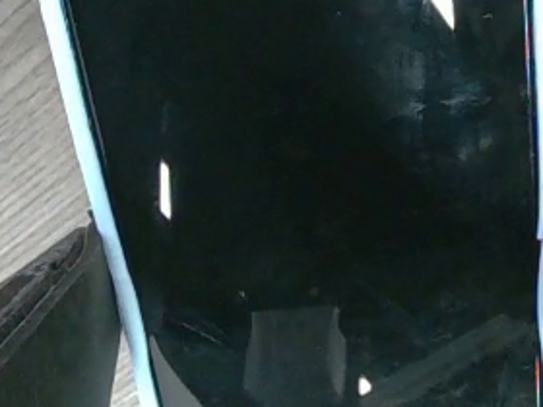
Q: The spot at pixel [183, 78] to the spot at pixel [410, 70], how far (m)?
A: 0.032 m
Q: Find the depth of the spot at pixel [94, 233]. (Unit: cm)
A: 13.8 cm
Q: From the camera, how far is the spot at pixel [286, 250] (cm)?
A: 13.0 cm
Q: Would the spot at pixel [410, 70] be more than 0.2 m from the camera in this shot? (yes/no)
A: no
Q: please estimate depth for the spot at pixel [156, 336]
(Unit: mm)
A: 138 mm
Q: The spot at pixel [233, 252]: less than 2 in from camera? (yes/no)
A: no
